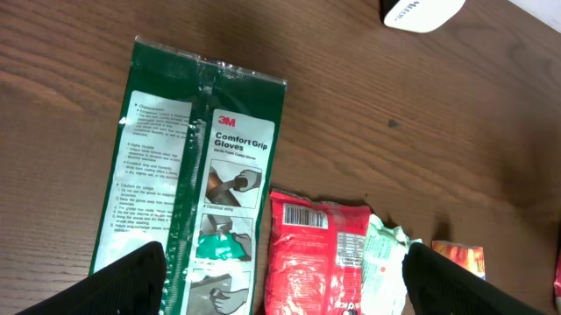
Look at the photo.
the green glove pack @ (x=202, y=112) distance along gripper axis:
6.9 in
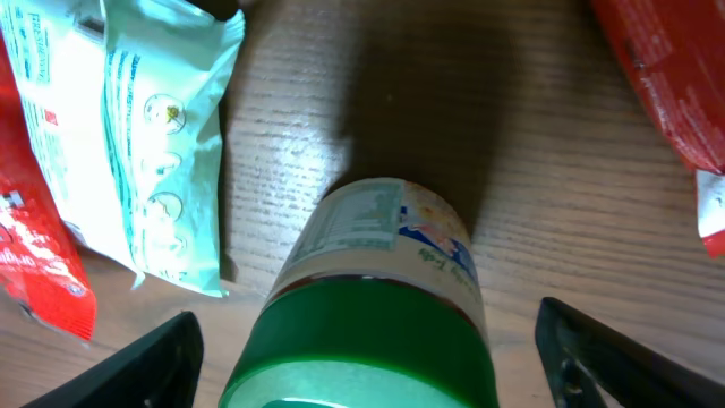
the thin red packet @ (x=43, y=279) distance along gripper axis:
2.2 in
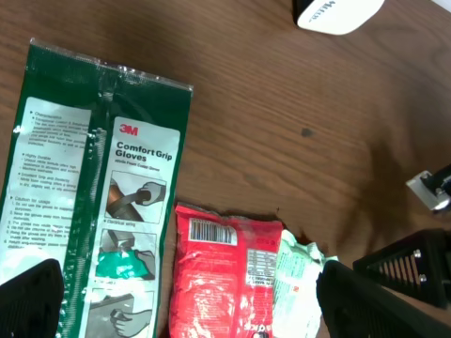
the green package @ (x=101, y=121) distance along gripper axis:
6.9 in
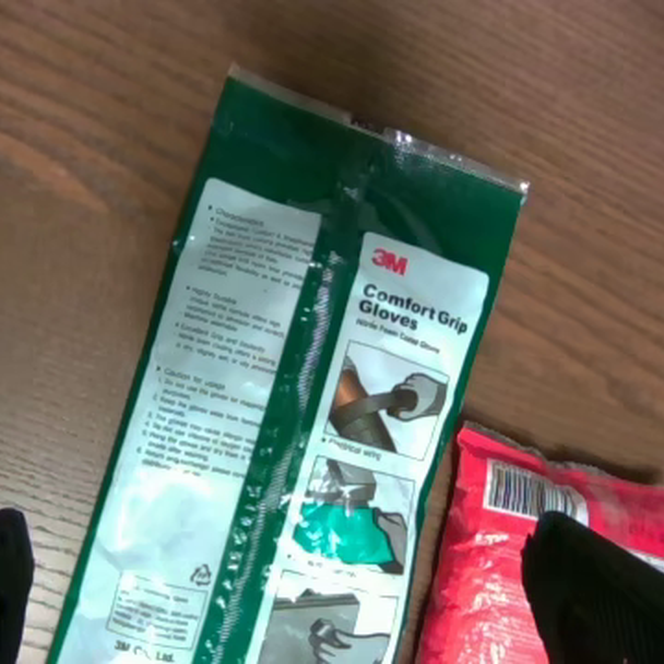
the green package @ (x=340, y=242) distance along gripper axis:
6.6 in
